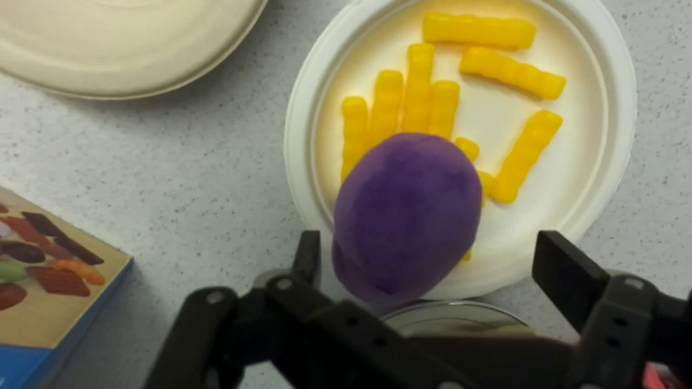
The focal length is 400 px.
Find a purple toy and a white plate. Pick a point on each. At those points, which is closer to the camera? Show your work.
Purple toy: at (407, 212), depth ≈ 14.6 cm
White plate: at (577, 50), depth ≈ 18.8 cm
Depths: 14.6 < 18.8
Closer to the camera: purple toy
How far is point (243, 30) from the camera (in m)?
0.15
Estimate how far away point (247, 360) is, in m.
0.12
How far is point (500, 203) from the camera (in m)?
0.22
